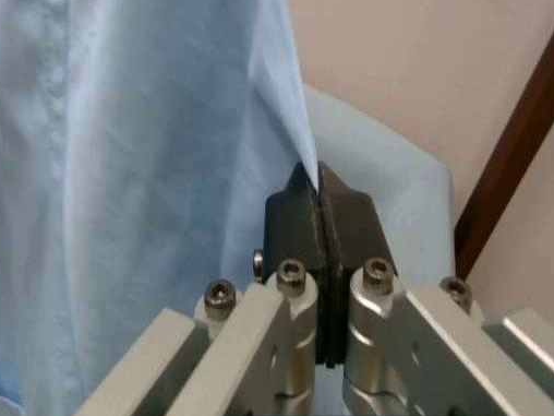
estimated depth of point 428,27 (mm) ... 580
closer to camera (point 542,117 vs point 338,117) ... point 542,117
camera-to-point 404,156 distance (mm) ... 583
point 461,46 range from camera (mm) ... 577
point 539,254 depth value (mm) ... 645
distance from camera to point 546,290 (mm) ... 671
